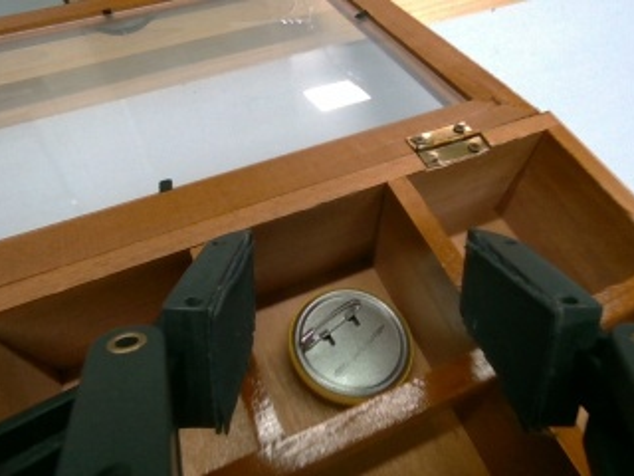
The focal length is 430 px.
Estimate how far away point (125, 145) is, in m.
0.188
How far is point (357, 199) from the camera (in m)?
0.136
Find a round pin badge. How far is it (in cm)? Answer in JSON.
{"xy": [349, 346], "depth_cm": 14.2}
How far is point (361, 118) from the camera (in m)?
0.188
